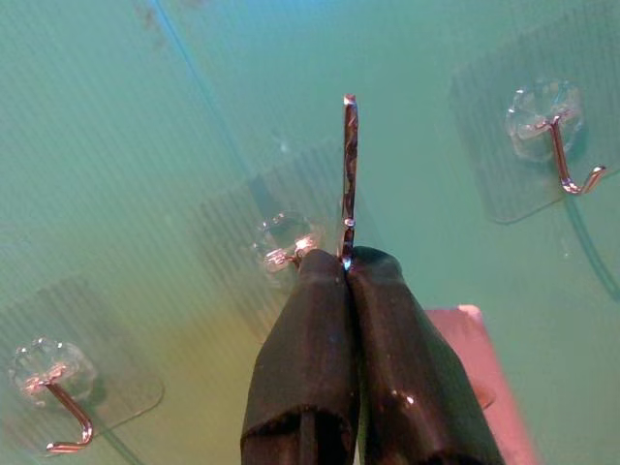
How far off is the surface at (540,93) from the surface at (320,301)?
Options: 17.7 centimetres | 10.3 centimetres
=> 10.3 centimetres
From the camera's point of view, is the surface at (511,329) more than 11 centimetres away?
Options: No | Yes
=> Yes
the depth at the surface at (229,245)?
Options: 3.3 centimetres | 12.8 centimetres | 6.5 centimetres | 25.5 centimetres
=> 12.8 centimetres
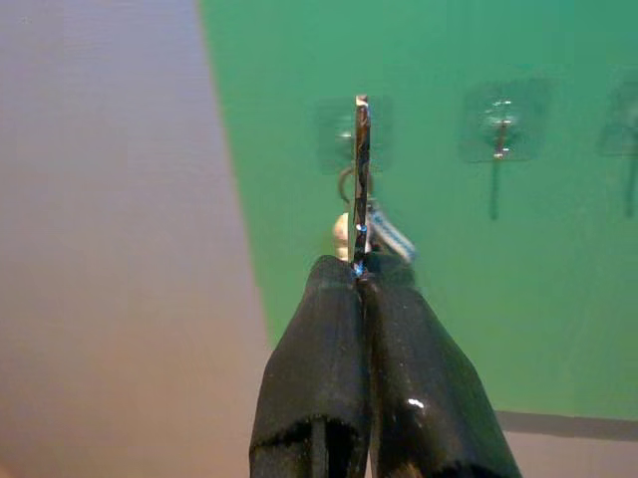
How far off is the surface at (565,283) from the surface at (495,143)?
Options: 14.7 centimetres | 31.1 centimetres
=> 14.7 centimetres
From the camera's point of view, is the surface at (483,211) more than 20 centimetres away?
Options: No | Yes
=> Yes
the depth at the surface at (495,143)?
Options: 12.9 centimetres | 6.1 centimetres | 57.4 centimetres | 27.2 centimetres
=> 27.2 centimetres
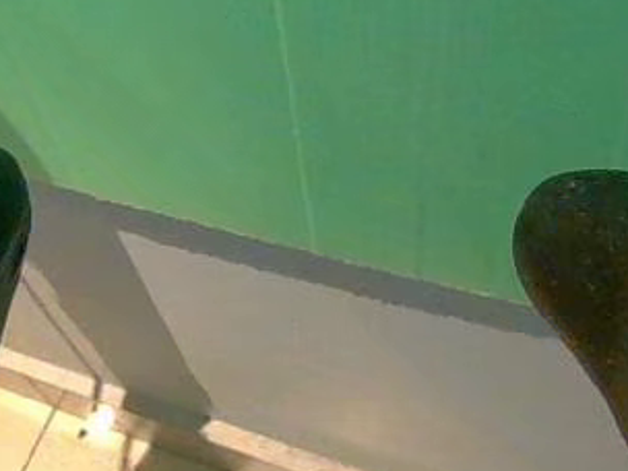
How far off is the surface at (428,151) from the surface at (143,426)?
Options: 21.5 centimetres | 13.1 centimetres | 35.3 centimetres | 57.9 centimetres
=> 57.9 centimetres
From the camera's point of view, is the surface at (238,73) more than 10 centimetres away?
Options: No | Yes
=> Yes
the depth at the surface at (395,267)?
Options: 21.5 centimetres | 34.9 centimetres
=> 34.9 centimetres
